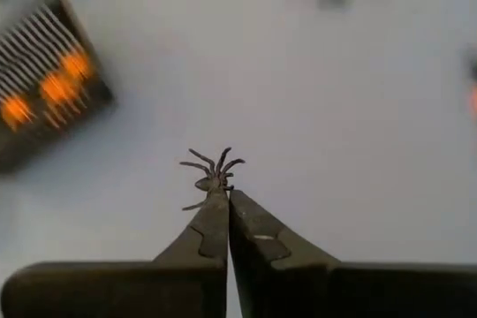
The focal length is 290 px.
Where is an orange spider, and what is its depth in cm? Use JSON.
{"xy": [17, 113], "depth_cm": 27.2}
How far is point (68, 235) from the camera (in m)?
0.224
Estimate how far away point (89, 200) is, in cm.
22.8
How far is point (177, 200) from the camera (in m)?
0.207
